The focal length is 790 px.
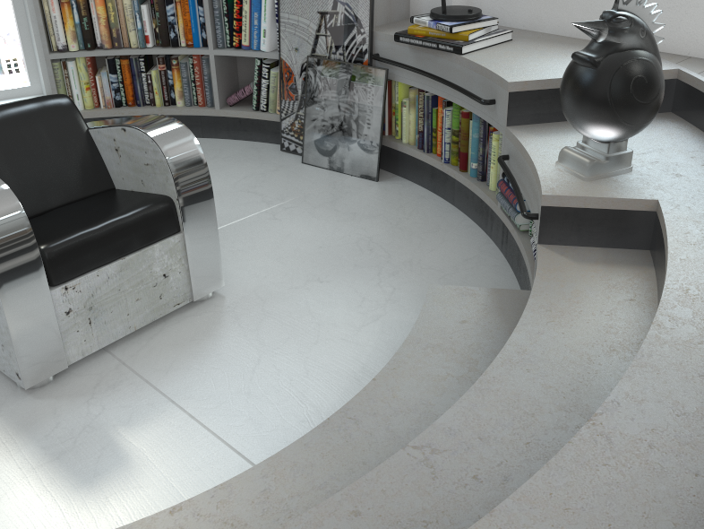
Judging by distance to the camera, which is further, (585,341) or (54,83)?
(54,83)

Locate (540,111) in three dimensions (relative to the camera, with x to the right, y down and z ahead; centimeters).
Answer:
(73, -59, 305)

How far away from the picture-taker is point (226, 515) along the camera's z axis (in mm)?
1801

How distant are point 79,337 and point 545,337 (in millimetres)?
1472

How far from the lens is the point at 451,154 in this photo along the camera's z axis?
3.63 metres

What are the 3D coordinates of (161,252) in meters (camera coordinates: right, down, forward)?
(-0.65, -0.04, 2.73)

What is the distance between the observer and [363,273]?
3126 mm

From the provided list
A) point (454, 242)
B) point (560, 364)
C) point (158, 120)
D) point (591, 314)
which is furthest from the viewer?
point (454, 242)

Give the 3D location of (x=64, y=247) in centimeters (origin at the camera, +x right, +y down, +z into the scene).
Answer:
(-89, -5, 245)

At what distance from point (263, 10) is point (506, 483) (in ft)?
10.4

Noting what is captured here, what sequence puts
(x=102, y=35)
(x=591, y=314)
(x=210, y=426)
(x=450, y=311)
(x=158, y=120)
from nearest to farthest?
(x=591, y=314), (x=210, y=426), (x=450, y=311), (x=158, y=120), (x=102, y=35)

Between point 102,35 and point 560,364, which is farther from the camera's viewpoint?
point 102,35

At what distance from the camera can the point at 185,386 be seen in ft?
8.24

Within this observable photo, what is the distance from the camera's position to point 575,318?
7.09 feet

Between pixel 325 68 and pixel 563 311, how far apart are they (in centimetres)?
220

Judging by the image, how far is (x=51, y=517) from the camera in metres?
2.04

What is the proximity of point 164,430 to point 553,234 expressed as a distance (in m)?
1.34

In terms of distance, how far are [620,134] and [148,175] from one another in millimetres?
1586

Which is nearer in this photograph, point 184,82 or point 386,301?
point 386,301

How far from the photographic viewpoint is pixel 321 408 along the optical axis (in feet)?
7.87

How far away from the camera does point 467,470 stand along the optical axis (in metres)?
1.66

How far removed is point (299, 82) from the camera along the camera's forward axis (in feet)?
13.5

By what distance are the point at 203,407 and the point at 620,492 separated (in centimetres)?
140
